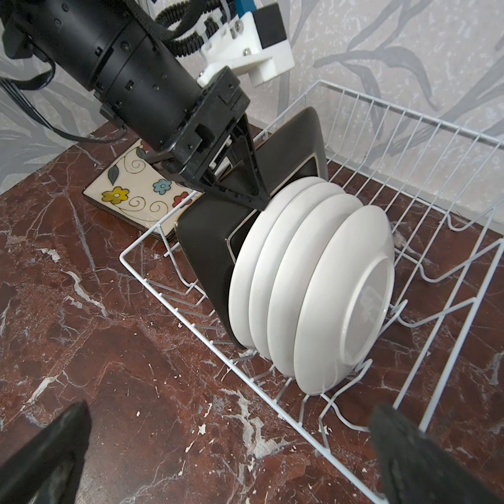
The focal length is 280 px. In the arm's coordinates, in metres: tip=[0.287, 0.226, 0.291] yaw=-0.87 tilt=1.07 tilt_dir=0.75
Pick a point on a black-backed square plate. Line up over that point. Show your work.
Black-backed square plate: pixel (212, 253)
Spot straight below the gripper: (245, 449)
Error right in the picture ≈ -0.019 m
Error up in the picture ≈ 0.133 m
Picture right, in the arm's axes = (cos(yaw), sin(yaw)) = (cos(-0.87), sin(-0.87)) = (0.645, -0.764)
Picture up, in the arm's axes = (-sin(yaw), cos(yaw)) = (0.764, 0.645)
Move = error right × picture right + error up × picture up = -0.019 × (0.645, -0.764) + 0.133 × (0.764, 0.645) = (0.089, 0.100) m
Target = tip + move = (0.287, 0.226) + (0.089, 0.100) = (0.376, 0.326) m
Length of the move = √(0.089² + 0.100²) = 0.134 m
Already lined up (within 0.02 m)? 0.134 ≥ 0.02, so no
